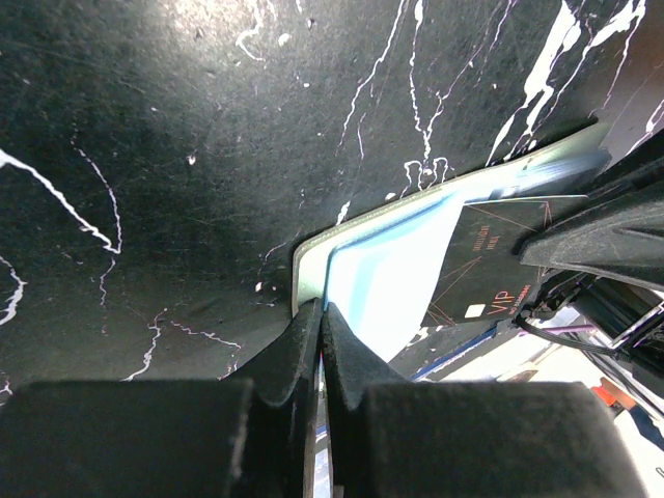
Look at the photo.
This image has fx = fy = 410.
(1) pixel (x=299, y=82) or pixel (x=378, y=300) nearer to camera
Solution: pixel (x=299, y=82)
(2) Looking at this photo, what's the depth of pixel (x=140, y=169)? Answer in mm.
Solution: 78 millimeters
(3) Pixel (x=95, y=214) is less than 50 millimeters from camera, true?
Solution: nope
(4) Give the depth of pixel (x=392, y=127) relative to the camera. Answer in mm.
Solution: 108 millimeters
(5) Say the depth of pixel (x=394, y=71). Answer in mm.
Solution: 95 millimeters
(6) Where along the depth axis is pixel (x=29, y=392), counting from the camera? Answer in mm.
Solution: 33 millimeters
